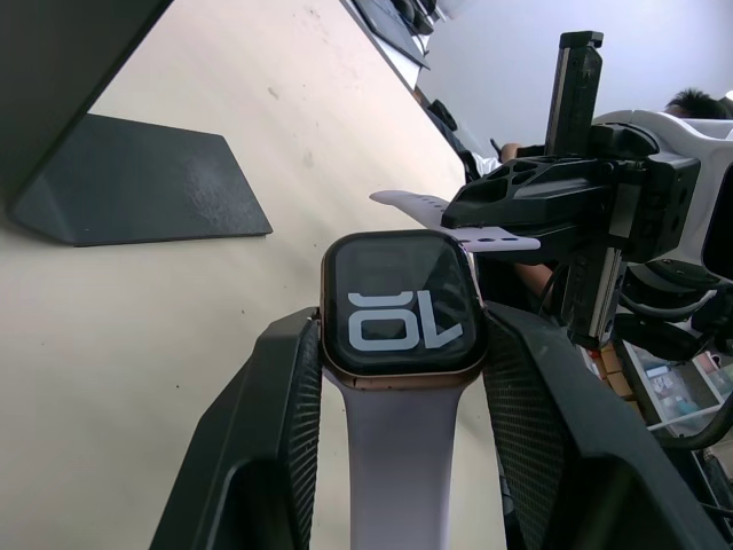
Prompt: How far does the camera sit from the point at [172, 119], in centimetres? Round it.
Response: 22 centimetres

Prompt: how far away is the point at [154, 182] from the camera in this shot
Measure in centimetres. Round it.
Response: 18 centimetres

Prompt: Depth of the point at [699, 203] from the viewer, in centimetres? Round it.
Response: 16 centimetres

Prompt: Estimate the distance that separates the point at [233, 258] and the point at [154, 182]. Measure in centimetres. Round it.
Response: 5 centimetres

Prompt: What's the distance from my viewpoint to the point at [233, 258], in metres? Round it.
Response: 0.21 metres

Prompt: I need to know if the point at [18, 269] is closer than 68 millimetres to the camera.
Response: no

